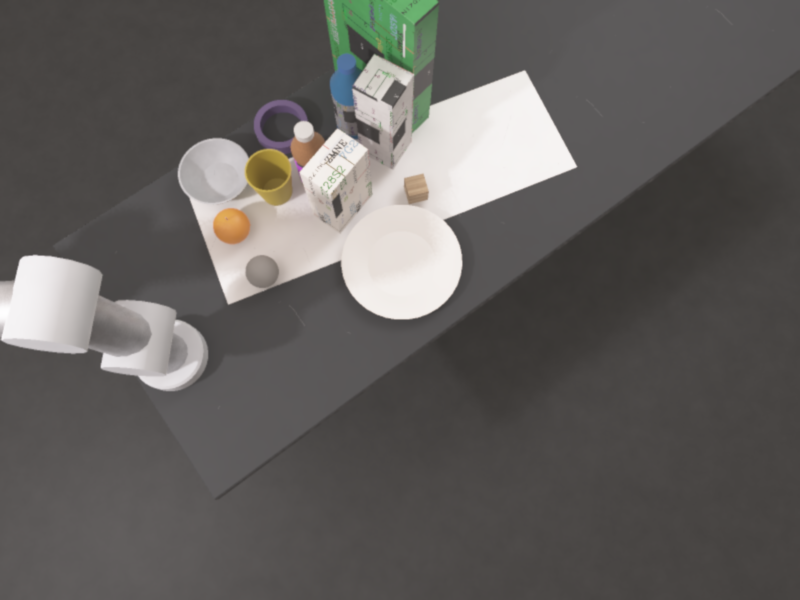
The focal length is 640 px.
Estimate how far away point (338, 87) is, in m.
1.053
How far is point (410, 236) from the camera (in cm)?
113.9
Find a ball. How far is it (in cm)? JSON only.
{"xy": [262, 271], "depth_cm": 106.8}
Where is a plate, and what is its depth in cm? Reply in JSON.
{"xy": [401, 262], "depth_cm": 112.7}
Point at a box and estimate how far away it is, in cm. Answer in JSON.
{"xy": [384, 110], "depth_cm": 99.5}
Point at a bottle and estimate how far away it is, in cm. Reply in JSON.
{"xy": [345, 94], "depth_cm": 105.7}
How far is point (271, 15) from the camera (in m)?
2.025
